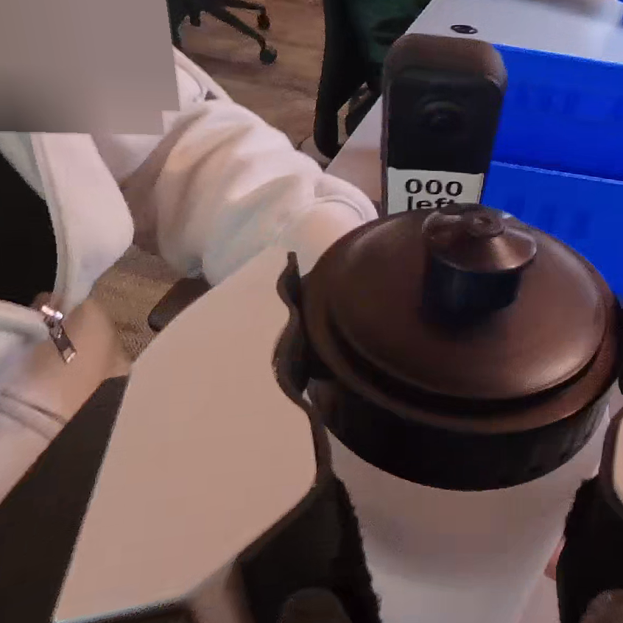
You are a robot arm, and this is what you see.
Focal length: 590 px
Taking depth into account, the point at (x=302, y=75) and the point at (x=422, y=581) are 2.53m apart.
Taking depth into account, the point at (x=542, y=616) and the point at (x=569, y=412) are 0.22m apart.
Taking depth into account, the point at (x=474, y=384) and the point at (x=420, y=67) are 0.14m apart.
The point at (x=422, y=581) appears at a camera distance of 0.13m.
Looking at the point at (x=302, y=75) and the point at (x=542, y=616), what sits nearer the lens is the point at (x=542, y=616).
